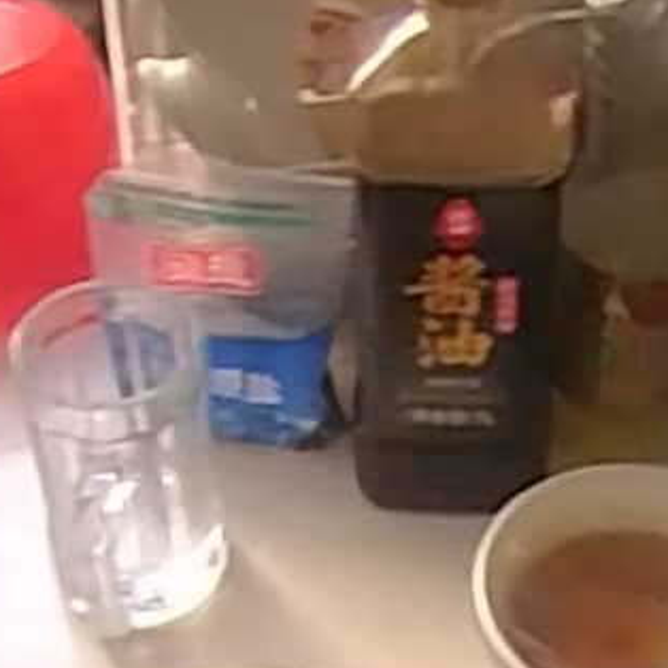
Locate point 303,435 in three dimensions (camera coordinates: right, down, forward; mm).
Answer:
(-14, 45, 737)

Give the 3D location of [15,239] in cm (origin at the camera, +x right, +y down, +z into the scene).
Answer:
(-15.1, -4.5, 77.5)

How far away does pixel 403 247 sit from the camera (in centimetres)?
65.8

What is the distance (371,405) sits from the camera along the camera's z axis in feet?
2.309

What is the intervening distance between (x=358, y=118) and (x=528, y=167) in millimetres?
114

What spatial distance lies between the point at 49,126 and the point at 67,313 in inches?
5.96

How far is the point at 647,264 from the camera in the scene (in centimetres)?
68.4

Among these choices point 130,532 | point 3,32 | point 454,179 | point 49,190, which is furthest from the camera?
point 3,32

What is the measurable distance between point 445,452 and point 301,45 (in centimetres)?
23.0

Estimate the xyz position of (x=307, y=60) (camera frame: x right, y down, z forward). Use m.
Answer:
(-0.014, -0.139, 0.838)

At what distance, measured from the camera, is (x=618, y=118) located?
667 mm

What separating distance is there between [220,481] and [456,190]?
20.6 centimetres

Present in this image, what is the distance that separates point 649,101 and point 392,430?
0.173 m

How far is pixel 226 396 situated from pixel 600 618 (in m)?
0.192

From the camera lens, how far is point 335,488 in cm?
74.9

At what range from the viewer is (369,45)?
2.030 feet

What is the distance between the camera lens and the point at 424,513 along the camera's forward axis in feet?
2.378

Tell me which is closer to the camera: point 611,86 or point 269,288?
point 611,86

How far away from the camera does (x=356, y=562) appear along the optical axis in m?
0.731

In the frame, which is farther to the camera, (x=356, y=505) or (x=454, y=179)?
(x=356, y=505)

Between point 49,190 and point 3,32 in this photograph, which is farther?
point 3,32

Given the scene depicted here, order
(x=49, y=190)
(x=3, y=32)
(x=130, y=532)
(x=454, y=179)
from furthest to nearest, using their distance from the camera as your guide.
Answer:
(x=3, y=32) > (x=49, y=190) > (x=130, y=532) > (x=454, y=179)

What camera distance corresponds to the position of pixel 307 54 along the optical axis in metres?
0.823
